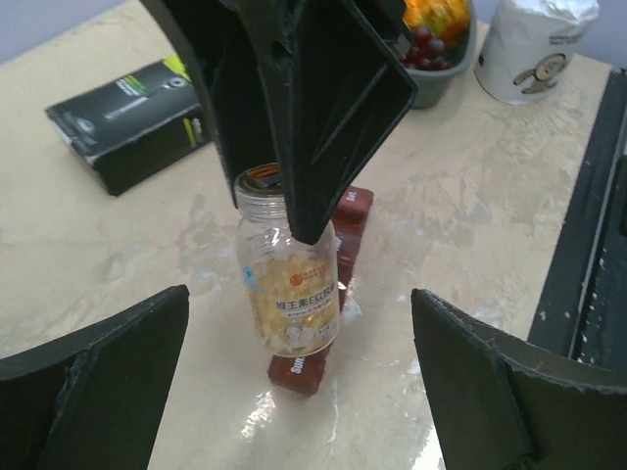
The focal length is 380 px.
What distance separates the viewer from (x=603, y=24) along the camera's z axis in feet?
1.908

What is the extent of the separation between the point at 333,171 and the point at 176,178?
29.2 cm

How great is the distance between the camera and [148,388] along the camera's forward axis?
115 millimetres

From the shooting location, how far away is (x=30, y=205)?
0.377 meters

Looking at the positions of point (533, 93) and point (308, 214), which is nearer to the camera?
point (308, 214)

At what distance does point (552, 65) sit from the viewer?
46.1cm

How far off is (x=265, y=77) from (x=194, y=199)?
0.933ft

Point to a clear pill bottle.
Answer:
[287, 284]

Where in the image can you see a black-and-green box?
(132,122)

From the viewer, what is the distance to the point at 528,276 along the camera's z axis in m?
0.359

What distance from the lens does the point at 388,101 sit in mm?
158

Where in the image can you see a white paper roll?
(534,49)

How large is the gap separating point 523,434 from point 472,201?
36.8cm

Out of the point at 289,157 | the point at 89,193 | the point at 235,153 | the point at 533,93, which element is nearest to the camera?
the point at 289,157

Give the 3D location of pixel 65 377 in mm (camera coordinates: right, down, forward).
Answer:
(-53, 29, 79)

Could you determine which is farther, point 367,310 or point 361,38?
point 367,310

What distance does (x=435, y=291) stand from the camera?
34.5 centimetres

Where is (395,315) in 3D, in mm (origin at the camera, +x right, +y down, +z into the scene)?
(65, 67, 331)

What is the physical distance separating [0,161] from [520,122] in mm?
607

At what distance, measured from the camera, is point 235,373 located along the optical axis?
0.298 meters
